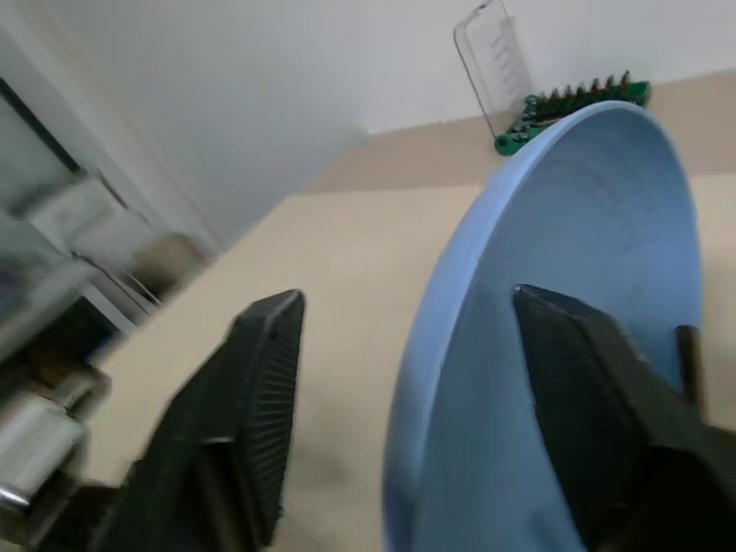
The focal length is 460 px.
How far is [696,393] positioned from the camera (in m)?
0.201

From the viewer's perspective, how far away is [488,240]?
3.64 inches

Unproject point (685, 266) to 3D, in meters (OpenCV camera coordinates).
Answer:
(0.139, -0.004, 0.193)

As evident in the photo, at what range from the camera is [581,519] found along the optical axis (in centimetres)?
7.1

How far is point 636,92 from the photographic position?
0.484 metres

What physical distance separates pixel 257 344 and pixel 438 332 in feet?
0.111

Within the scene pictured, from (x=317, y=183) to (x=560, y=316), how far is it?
0.755 metres

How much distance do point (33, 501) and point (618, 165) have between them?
25.5 centimetres

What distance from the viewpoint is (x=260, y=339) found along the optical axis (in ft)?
0.243

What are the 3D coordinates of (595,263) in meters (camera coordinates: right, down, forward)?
(0.089, -0.004, 0.172)

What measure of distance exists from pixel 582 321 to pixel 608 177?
106 millimetres

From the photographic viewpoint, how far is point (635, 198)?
0.565ft

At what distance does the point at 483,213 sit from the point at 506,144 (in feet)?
1.645

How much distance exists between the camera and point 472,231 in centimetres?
9.7

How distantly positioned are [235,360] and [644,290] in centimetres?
18.5

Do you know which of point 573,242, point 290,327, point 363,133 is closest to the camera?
point 290,327

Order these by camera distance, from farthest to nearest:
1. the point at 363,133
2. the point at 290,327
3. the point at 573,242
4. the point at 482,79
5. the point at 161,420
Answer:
1. the point at 363,133
2. the point at 482,79
3. the point at 573,242
4. the point at 290,327
5. the point at 161,420

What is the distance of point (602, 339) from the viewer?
71mm

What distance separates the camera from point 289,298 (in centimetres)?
9.2

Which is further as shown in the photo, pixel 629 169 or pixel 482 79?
pixel 482 79

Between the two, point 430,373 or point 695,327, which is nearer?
point 430,373

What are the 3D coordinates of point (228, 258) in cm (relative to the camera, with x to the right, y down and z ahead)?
(-21.9, -2.8, 74.4)

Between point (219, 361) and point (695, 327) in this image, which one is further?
point (695, 327)
